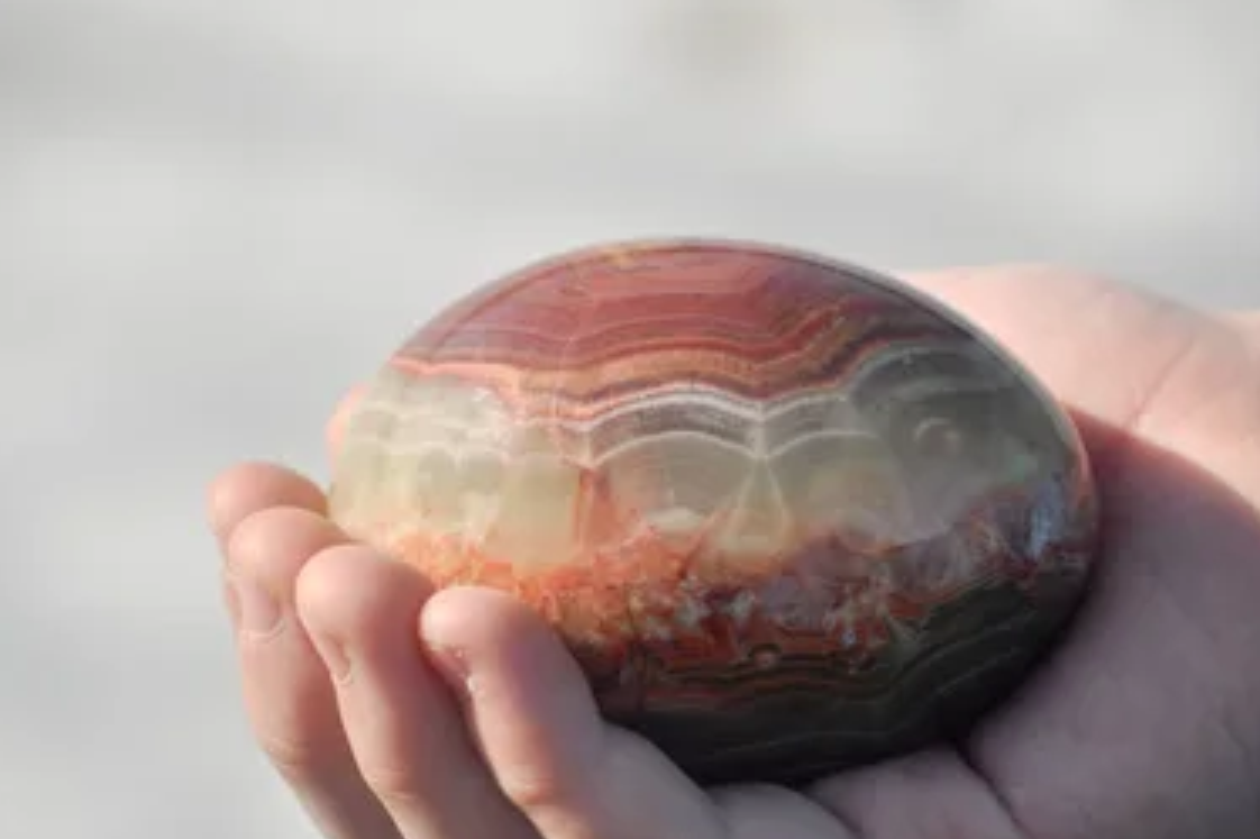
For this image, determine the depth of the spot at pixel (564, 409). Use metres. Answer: 0.368 metres.
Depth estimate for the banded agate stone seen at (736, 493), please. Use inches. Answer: 14.3 inches.
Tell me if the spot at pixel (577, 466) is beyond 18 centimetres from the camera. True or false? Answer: True.
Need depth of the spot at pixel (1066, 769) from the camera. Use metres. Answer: 0.374 metres.
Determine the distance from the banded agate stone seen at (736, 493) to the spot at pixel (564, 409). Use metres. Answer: 0.021 metres.
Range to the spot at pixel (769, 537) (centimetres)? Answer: 36.4 centimetres.
